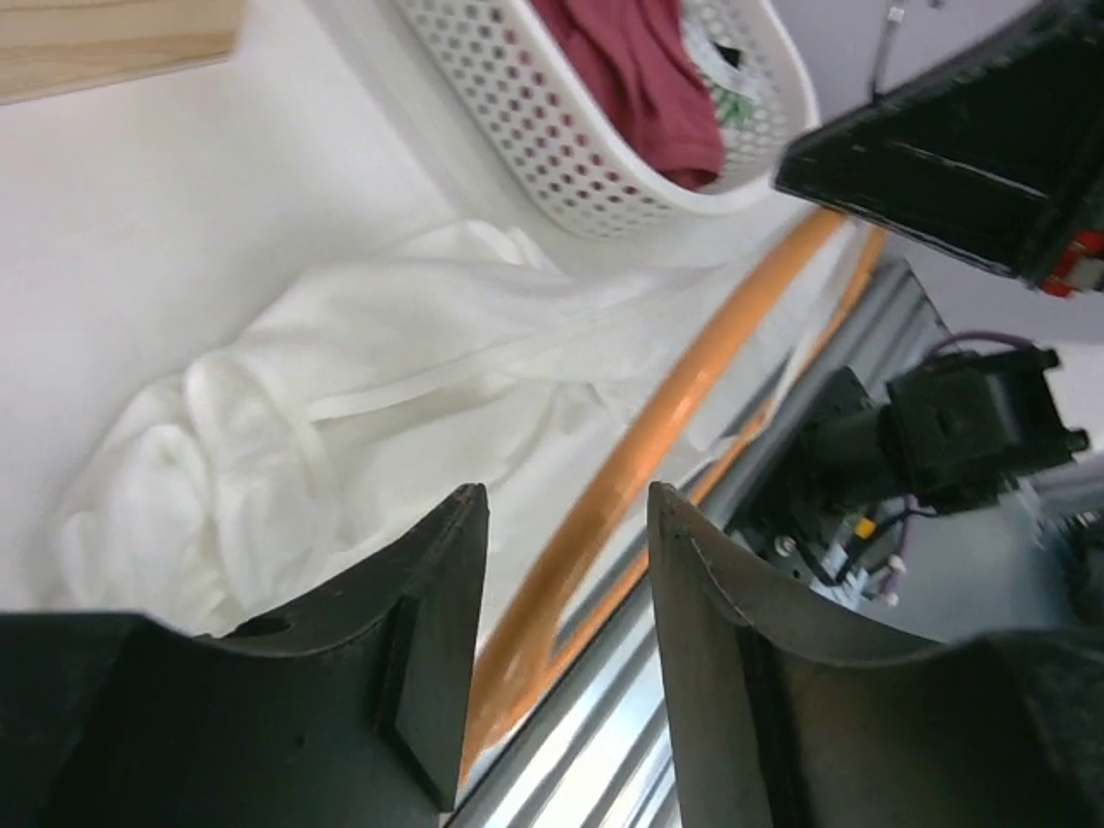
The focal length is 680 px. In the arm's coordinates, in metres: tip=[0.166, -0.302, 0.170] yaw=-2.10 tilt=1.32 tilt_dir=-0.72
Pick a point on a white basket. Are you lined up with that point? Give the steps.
White basket: at (501, 59)
Where the gripper would land if it went straight down: (565, 501)
Gap right in the picture ≈ 0.029 m (measured parallel to the ground, though from here the point appears left of the landing spot)
Gap up in the picture ≈ 0.250 m
Picture right, in the arm's axes = (cos(yaw), sin(yaw)) = (cos(-2.10), sin(-2.10)) = (-0.505, -0.863)
Picture up, in the arm's axes = (-sin(yaw), cos(yaw)) = (0.863, -0.505)
Move = gap right × picture right + gap up × picture up = 0.029 × (-0.505, -0.863) + 0.250 × (0.863, -0.505) = (0.201, -0.151) m
New position = tip + move = (0.166, -0.302) + (0.201, -0.151) = (0.367, -0.453) m
Distance to move = √(0.201² + (-0.151)²) = 0.251 m
Lined up (within 0.02 m)? 0.251 ≥ 0.02, so no
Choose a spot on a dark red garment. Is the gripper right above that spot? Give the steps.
Dark red garment: at (623, 43)
Where the gripper would land if it went straight down: (565, 501)
Gap right in the picture ≈ 0.103 m
Gap up in the picture ≈ 0.303 m
Picture right, in the arm's axes = (cos(yaw), sin(yaw)) = (cos(-2.10), sin(-2.10)) = (-0.505, -0.863)
Picture up, in the arm's axes = (-sin(yaw), cos(yaw)) = (0.863, -0.505)
Move = gap right × picture right + gap up × picture up = 0.103 × (-0.505, -0.863) + 0.303 × (0.863, -0.505) = (0.209, -0.242) m
New position = tip + move = (0.166, -0.302) + (0.209, -0.242) = (0.375, -0.544) m
Distance to move = √(0.209² + (-0.242)²) = 0.320 m
Lined up (within 0.02 m)? 0.320 ≥ 0.02, so no
